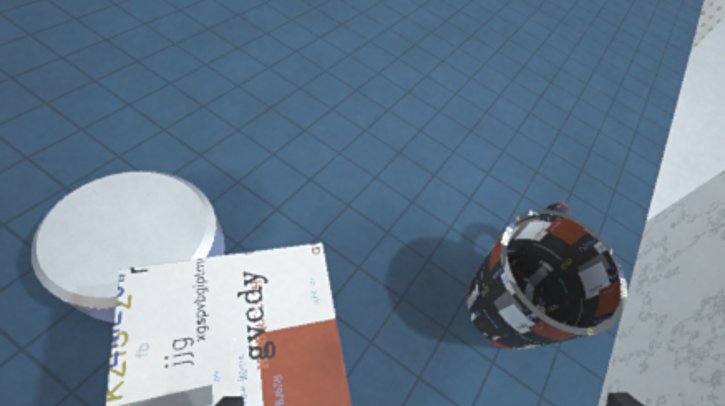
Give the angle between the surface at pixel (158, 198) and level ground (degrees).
0
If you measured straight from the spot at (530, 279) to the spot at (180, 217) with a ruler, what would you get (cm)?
23.4
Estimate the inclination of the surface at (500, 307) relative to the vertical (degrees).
6
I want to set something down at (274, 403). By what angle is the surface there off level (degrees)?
0
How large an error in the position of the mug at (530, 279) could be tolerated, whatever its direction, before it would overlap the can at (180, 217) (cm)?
15.9
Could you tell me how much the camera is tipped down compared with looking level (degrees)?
55
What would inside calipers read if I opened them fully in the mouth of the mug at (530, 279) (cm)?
6.9
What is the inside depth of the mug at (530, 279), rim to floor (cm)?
6.6
